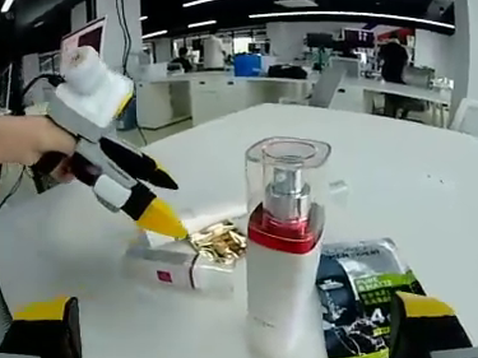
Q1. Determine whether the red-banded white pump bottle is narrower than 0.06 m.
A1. Yes.

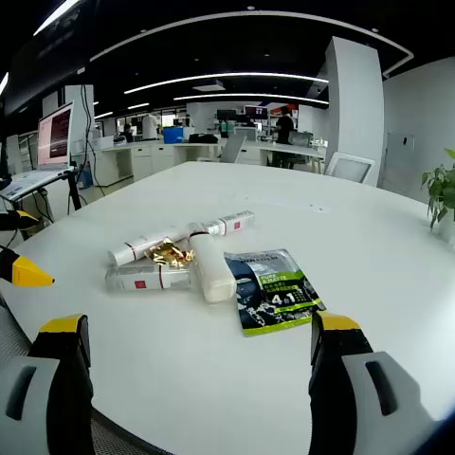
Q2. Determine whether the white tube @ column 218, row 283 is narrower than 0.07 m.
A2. Yes.

